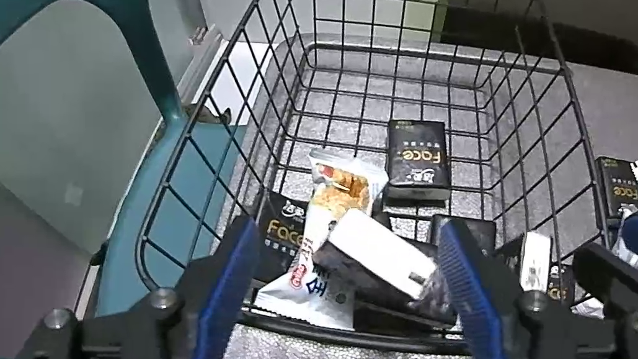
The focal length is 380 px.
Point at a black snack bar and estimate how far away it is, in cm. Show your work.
Location: (418, 163)
Endpoints: (387, 160), (449, 161)
Size in the image = sqrt((449 - 387)^2 + (161 - 160)^2) = 62 px
Real size ≈ 4.7 cm
Distance from the camera = focal length * real size / size in the image = 380 * 4.7 / 62 = 28.8 cm
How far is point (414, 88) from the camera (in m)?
0.353
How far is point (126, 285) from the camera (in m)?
0.275
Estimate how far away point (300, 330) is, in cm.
13.5
